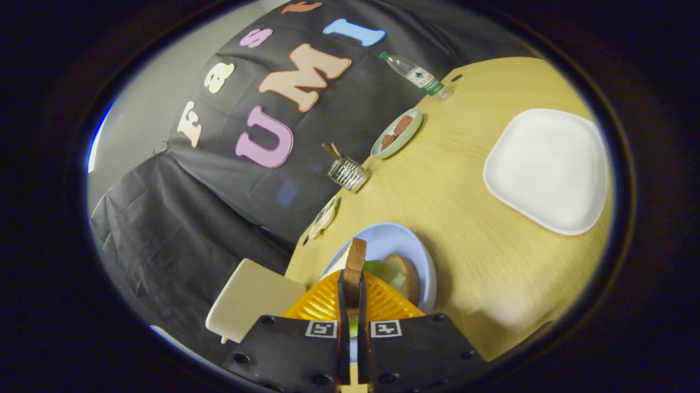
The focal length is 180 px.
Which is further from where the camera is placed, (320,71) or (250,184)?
(250,184)

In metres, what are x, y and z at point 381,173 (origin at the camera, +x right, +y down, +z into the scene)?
(0.074, -0.090, 0.469)

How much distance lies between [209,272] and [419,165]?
980 millimetres

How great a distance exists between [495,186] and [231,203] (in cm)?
120.0

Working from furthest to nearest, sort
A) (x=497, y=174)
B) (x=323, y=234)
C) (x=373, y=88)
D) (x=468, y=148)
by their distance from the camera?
(x=373, y=88) > (x=323, y=234) > (x=468, y=148) > (x=497, y=174)

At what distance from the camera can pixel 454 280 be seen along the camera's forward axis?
4.75 inches

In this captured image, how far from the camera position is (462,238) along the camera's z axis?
0.142 meters

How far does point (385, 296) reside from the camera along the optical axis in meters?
0.098

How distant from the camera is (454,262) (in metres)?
0.134

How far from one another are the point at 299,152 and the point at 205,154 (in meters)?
0.709

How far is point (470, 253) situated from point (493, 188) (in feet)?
0.230

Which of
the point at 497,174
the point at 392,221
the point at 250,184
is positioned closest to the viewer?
the point at 497,174

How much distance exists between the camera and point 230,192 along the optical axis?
3.016 ft

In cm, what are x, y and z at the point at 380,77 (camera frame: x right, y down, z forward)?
(12.1, -66.0, 61.5)

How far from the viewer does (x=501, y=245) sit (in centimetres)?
10.1

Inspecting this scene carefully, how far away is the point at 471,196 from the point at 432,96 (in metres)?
0.413

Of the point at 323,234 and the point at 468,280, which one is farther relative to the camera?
the point at 323,234

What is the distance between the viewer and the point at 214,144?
81.3 cm

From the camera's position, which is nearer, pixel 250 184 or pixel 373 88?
pixel 373 88

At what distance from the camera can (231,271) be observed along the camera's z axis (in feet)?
2.220

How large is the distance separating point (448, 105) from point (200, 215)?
124.8 centimetres

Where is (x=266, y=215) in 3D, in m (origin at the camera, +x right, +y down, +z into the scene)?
(-0.534, 0.085, 1.002)

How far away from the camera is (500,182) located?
0.126m
